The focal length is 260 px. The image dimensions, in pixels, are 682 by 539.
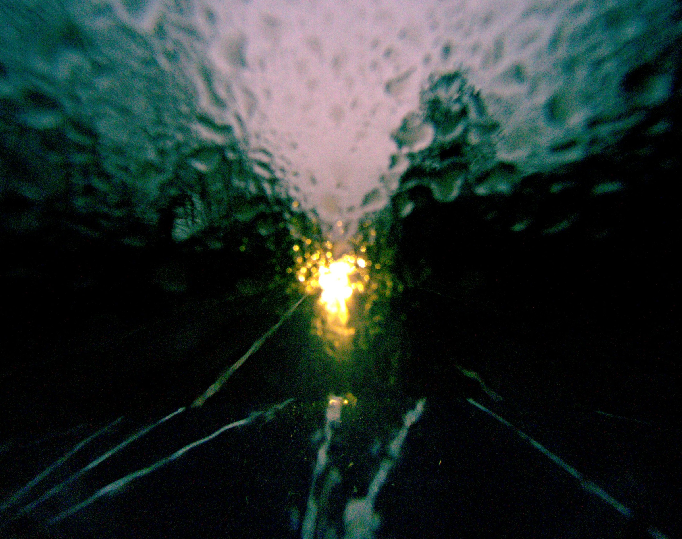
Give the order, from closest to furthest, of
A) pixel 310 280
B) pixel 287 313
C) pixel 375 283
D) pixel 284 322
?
pixel 284 322 < pixel 287 313 < pixel 375 283 < pixel 310 280

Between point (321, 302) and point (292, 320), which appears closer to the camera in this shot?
point (292, 320)

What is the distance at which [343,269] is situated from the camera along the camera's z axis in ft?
115

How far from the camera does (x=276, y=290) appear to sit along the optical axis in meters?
17.4

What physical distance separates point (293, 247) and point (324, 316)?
4338cm

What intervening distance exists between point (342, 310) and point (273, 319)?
8.03 ft

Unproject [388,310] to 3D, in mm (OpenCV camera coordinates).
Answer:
(1638, 1422, 8989)

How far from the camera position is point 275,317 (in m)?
8.48

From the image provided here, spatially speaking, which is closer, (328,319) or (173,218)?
(328,319)

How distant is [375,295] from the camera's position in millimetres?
12856

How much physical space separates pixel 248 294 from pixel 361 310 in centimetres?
913

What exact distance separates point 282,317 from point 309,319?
38.6 inches

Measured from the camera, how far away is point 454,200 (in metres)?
37.3

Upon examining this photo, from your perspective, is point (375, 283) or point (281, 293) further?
point (375, 283)

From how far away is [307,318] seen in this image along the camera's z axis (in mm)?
8125

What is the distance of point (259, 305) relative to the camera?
1106 centimetres

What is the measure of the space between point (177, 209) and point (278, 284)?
9.63 m

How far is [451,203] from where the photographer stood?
34173 millimetres

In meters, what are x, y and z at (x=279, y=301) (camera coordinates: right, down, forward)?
(-2.85, 1.48, 11.88)

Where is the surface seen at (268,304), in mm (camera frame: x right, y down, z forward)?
(-3204, 1533, 11369)

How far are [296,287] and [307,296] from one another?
5.70 metres

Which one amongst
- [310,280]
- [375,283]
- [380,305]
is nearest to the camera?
[380,305]

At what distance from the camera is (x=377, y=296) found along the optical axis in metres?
12.4
